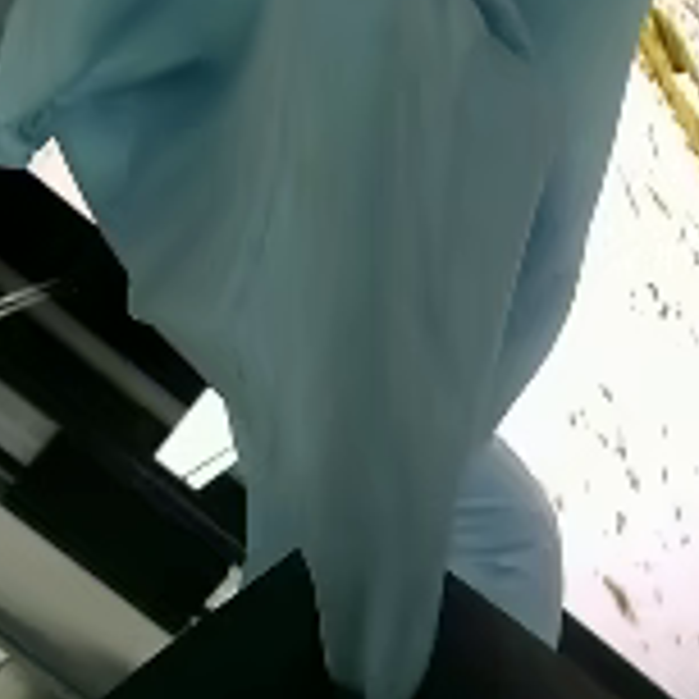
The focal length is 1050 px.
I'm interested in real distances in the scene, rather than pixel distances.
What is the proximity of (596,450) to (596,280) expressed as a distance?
3.04 inches

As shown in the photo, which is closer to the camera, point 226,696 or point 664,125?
point 226,696

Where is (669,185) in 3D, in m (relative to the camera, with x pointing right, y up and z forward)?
(0.137, 0.070, 0.465)

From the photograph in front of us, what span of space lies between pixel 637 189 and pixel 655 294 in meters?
0.05

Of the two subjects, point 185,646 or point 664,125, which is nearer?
point 185,646

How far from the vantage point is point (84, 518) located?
0.48 meters

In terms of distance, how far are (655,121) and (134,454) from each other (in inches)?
10.62

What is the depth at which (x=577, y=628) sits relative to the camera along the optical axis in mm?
495

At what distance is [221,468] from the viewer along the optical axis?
47.7 cm

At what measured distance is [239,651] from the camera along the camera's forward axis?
0.12 m

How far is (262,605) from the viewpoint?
0.443 feet

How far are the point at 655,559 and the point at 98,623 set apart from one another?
26.3 cm

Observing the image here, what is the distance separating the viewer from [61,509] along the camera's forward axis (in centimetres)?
47.6

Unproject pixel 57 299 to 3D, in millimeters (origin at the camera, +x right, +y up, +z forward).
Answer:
(-130, 23, 462)

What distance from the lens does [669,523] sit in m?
0.49

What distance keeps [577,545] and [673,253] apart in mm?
139

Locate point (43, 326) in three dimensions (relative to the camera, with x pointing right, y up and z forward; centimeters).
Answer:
(-13.7, 1.0, 46.3)

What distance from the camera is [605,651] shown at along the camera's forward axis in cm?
49.9

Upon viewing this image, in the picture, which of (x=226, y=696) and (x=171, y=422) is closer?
(x=226, y=696)

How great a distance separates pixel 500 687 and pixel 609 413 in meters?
0.38

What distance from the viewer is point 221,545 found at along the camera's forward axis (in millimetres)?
481
